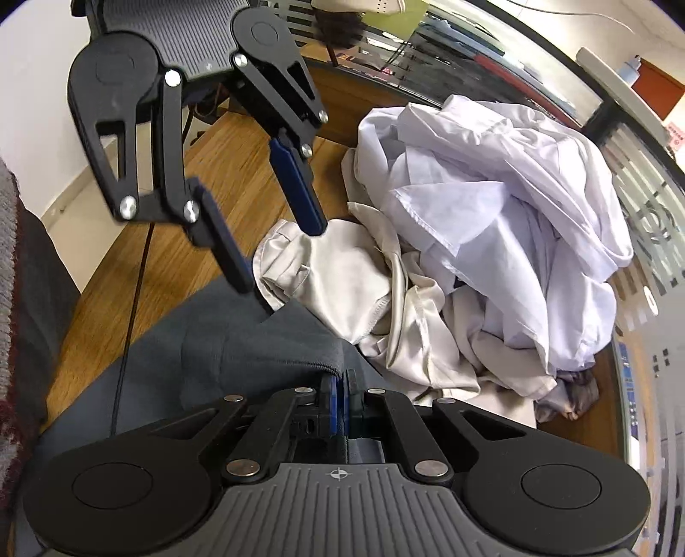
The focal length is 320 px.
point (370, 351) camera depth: 286 mm
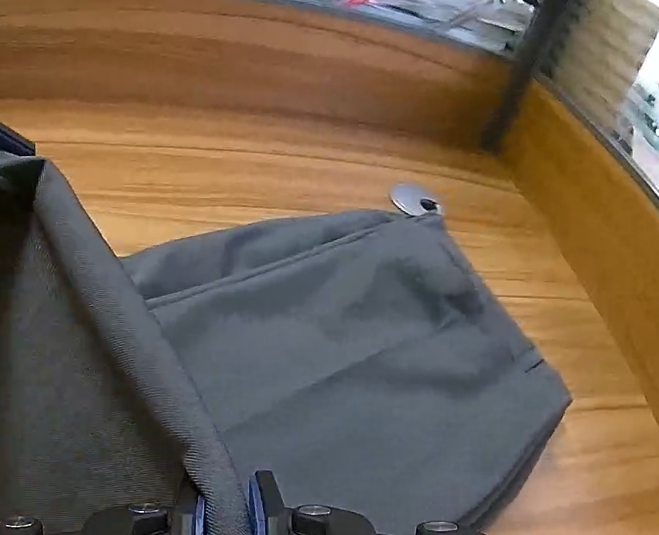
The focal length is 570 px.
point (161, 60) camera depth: 579 mm
